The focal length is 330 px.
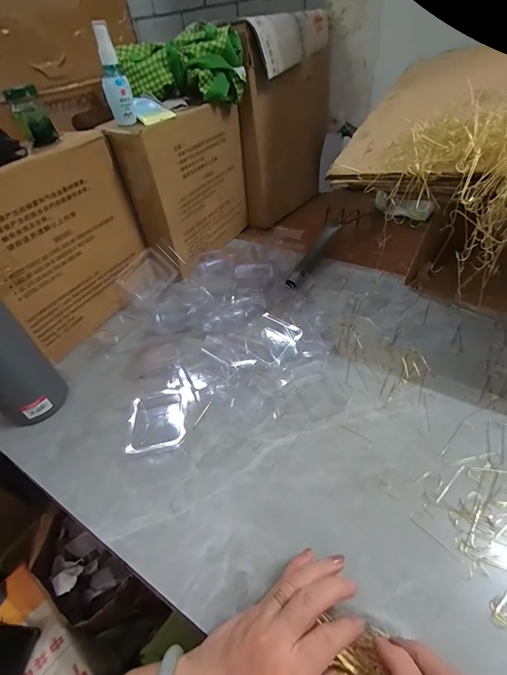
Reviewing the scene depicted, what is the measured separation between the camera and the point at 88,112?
66.3cm

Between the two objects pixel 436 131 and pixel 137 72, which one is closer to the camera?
pixel 436 131

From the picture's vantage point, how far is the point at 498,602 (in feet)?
0.926

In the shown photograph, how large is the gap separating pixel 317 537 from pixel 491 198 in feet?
1.257

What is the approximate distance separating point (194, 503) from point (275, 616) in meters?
0.144

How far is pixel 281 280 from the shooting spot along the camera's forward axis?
613 millimetres

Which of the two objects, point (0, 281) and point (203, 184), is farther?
point (203, 184)

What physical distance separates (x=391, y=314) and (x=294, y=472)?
322 millimetres

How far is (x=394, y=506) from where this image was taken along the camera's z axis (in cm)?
34.3

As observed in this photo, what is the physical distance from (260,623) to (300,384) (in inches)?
10.66

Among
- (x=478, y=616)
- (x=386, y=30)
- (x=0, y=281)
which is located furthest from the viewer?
(x=386, y=30)

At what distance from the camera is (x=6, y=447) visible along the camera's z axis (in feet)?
1.455

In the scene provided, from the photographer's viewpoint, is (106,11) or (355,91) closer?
(106,11)

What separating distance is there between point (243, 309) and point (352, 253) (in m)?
0.320

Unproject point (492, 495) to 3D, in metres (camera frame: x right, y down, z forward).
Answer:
(0.247, 0.163, 0.343)

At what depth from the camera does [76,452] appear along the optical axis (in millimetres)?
425

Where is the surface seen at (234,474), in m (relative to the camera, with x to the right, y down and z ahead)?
(-0.022, 0.159, 0.384)

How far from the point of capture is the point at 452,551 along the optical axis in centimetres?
31.1

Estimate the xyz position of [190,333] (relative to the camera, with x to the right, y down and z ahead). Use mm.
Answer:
(-106, -8, 563)

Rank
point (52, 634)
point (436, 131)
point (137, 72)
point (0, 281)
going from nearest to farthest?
point (436, 131) < point (0, 281) < point (52, 634) < point (137, 72)

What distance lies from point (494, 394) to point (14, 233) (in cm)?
67.1

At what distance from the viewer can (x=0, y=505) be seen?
62.9cm

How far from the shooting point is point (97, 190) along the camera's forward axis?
532mm
